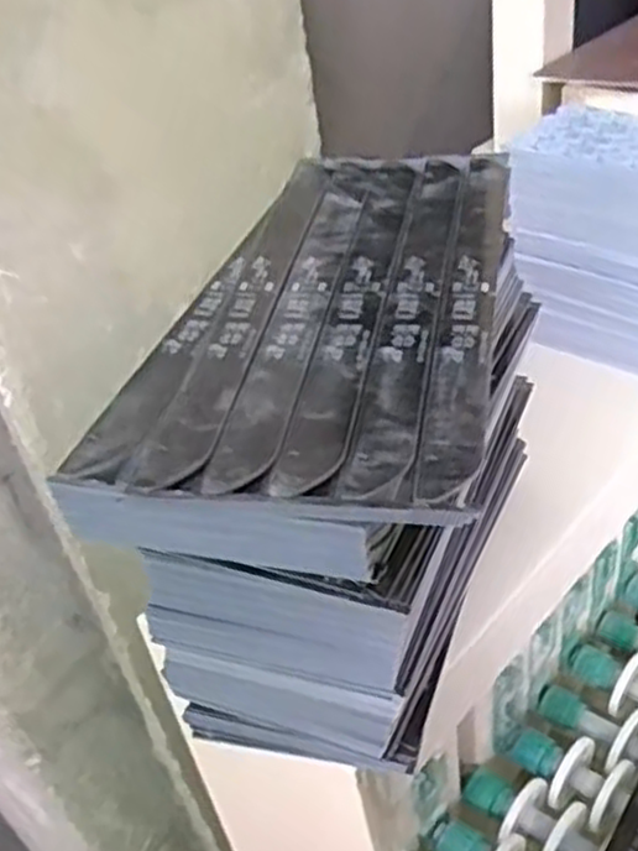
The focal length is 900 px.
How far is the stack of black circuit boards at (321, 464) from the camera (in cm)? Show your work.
Opposite edges: (306, 160), (306, 757)
Physical size ≈ 24.9 cm
Size in pixels = 757 − 160 = 597 px
Depth = focal length × physical size ÷ size in pixels = 900 × 24.9 ÷ 597 = 37.5 cm
